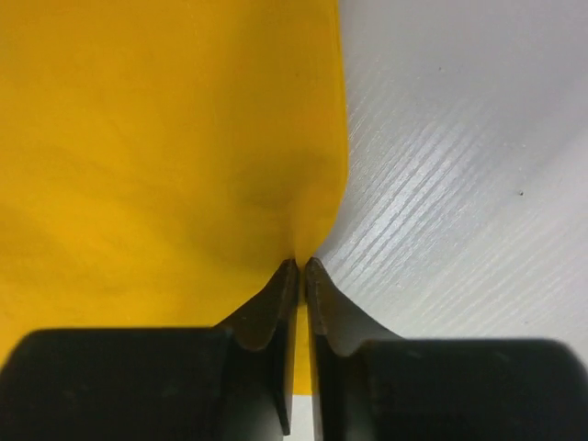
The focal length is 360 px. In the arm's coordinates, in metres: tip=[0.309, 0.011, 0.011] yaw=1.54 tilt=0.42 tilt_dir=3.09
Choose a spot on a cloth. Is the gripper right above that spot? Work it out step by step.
Cloth: at (165, 165)
Going straight down, the gripper lands at: (300, 267)
Offset right in the picture ≈ -0.047 m
Offset up in the picture ≈ 0.046 m
Picture right, in the arm's axes = (cos(yaw), sin(yaw)) = (cos(1.54), sin(1.54)) = (0.031, 1.000)
Picture up, in the arm's axes = (-sin(yaw), cos(yaw)) = (-1.000, 0.031)
Move = offset right * picture right + offset up * picture up = -0.047 * (0.031, 1.000) + 0.046 * (-1.000, 0.031) = (-0.047, -0.046) m
Goal = tip + move = (0.309, 0.011) + (-0.047, -0.046) = (0.262, -0.035) m
Length of the move = sqrt((-0.047)^2 + (-0.046)^2) = 0.066 m
Lined up (within 0.02 m)? 0.066 >= 0.02, so no
